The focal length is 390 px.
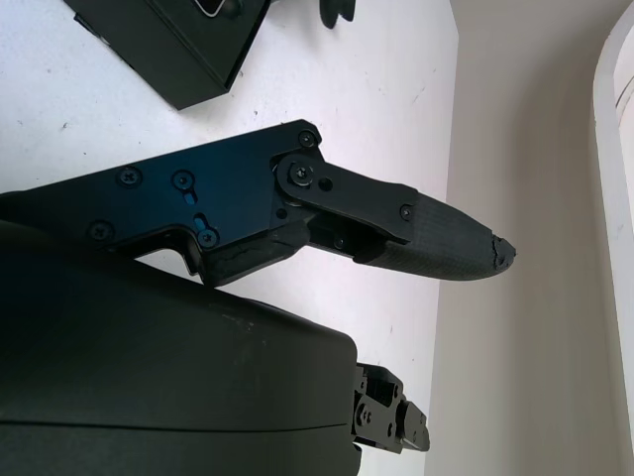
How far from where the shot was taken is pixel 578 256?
558mm

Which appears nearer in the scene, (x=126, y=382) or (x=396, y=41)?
(x=126, y=382)

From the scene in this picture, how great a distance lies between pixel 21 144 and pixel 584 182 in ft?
2.255

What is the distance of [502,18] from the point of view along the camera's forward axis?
0.803 meters

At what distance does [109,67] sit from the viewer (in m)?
0.181

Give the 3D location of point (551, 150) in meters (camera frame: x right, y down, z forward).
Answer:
(0.380, -0.149, 0.651)

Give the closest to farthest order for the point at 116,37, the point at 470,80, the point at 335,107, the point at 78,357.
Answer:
the point at 78,357 < the point at 116,37 < the point at 335,107 < the point at 470,80

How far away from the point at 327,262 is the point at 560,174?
478 mm

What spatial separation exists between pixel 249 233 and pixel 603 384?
0.574m

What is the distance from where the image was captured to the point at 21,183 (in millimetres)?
149

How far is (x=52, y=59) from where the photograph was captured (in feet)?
0.524

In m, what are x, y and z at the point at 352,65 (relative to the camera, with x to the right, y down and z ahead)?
(0.029, -0.187, 0.421)

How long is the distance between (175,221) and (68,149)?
0.411 ft

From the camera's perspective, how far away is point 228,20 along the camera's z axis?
0.195m

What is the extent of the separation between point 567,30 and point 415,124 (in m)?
0.404

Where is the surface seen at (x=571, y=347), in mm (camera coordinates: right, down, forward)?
(330, 146, 519)

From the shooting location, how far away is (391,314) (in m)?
0.479

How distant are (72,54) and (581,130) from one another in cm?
71.6

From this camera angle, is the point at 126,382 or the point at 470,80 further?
the point at 470,80

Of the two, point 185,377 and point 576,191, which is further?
point 576,191

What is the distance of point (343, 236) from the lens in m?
0.103

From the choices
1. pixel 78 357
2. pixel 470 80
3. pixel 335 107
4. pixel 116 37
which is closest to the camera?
pixel 78 357

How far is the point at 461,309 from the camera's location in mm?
612
